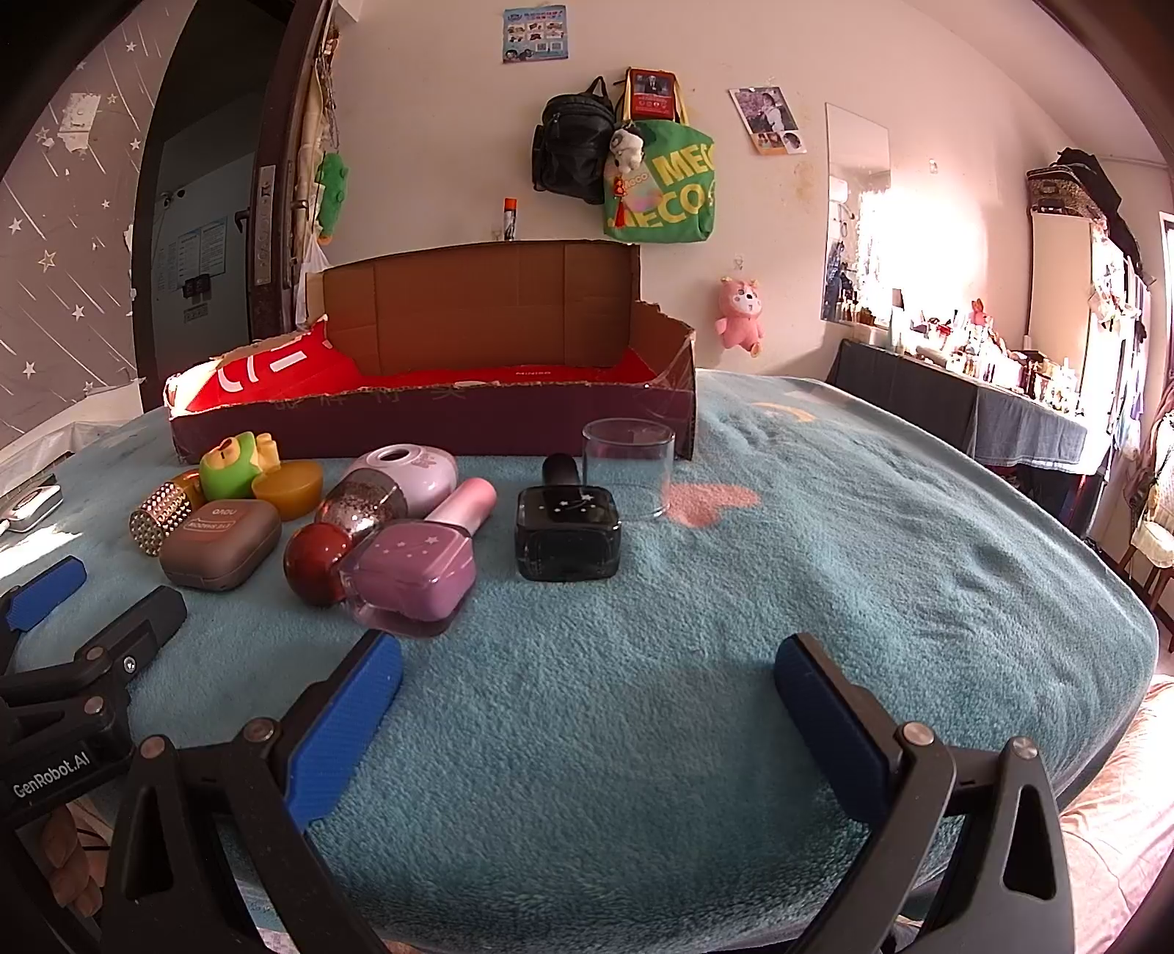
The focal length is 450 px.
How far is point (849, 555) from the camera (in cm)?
15.8
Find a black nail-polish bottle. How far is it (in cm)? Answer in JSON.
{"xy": [569, 525], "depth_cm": 13.8}
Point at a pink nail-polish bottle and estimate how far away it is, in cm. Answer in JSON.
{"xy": [409, 577], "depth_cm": 11.4}
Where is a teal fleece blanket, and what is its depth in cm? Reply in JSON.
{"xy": [588, 766], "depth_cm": 8.3}
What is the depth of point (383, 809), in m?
0.068
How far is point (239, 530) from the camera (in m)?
0.131
